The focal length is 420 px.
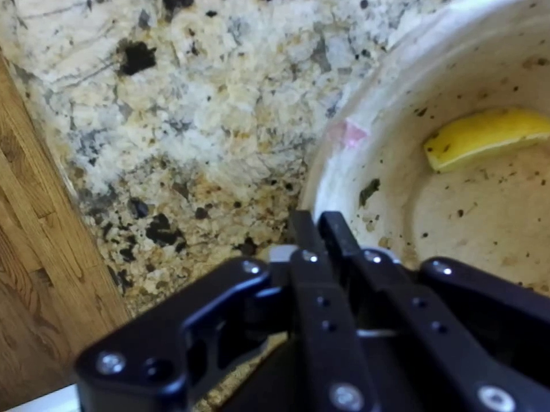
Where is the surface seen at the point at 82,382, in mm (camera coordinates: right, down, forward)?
(-36, 33, 76)

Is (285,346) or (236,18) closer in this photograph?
(285,346)

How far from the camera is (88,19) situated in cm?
21.6

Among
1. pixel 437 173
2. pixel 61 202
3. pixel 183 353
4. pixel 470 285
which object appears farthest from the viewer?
pixel 61 202

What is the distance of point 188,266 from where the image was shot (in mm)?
243

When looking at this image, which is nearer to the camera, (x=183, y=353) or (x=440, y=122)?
(x=183, y=353)

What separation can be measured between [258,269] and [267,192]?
0.382 ft

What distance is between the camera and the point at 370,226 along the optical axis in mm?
219

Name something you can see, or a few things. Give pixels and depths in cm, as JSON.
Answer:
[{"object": "off-white bowl", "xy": [495, 212], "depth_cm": 22.8}]

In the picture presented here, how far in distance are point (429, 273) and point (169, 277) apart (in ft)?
0.53

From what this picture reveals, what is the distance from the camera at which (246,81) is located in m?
0.22

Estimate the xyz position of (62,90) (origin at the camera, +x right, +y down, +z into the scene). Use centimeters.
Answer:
(-11.7, -6.4, 22.3)

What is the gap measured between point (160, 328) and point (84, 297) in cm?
132.2

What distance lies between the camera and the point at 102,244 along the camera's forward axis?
24.3 centimetres

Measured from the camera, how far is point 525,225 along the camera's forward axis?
0.23 m

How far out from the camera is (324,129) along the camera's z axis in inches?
8.90

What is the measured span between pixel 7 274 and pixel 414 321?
4.776 feet

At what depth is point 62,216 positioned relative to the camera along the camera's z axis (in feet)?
3.96
